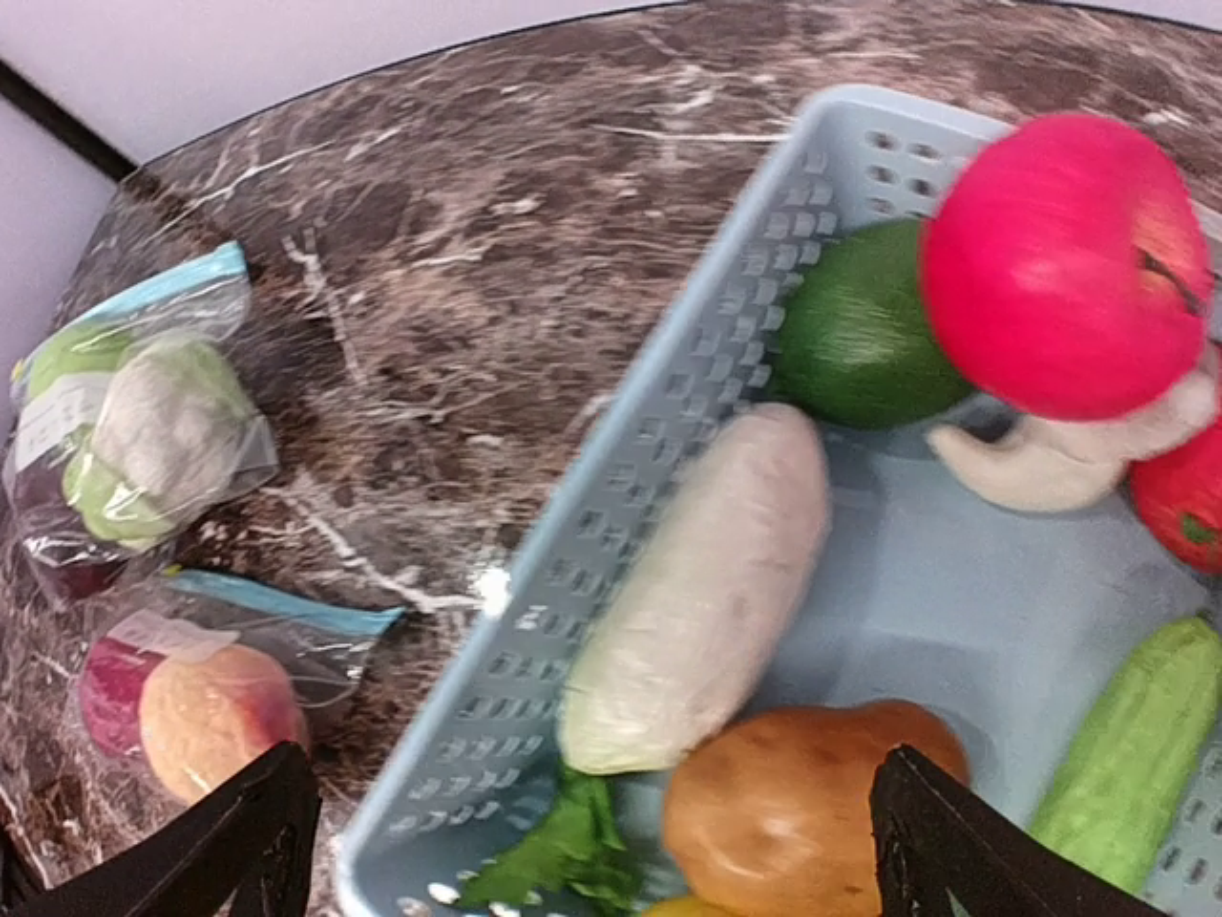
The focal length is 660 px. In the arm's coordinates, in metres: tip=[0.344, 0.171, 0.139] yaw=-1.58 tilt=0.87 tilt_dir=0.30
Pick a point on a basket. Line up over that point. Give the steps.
Basket: pixel (927, 610)
Where the gripper would land: (702, 750)
Error right in the picture ≈ 0.071 m
Error up in the picture ≈ 0.038 m
Picture right, in the arm's axes = (cos(yaw), sin(yaw)) = (cos(-1.58), sin(-1.58)) = (-0.009, -1.000)
Picture up, in the arm's axes = (-sin(yaw), cos(yaw)) = (1.000, -0.009)
Move = error right × picture right + error up × picture up = 0.071 × (-0.009, -1.000) + 0.038 × (1.000, -0.009) = (0.037, -0.071) m
Goal = tip + move = (0.344, 0.171) + (0.037, -0.071) = (0.381, 0.100) m
Distance to move = √(0.037² + (-0.071)²) = 0.080 m
Lined up before the move (within 0.02 m)? 0.080 ≥ 0.02, so no
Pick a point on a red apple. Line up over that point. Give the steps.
Red apple: pixel (1066, 253)
Where the gripper would land: (702, 750)
Error right in the picture ≈ 0.099 m
Error up in the picture ≈ 0.093 m
Picture right, in the arm's axes = (cos(yaw), sin(yaw)) = (cos(-1.58), sin(-1.58)) = (-0.009, -1.000)
Picture up, in the arm's axes = (-sin(yaw), cos(yaw)) = (1.000, -0.009)
Move = error right × picture right + error up × picture up = 0.099 × (-0.009, -1.000) + 0.093 × (1.000, -0.009) = (0.092, -0.100) m
Goal = tip + move = (0.344, 0.171) + (0.092, -0.100) = (0.436, 0.071) m
Distance to move = √(0.092² + (-0.100)²) = 0.136 m
Lined up before the move (within 0.02 m)? 0.136 ≥ 0.02, so no
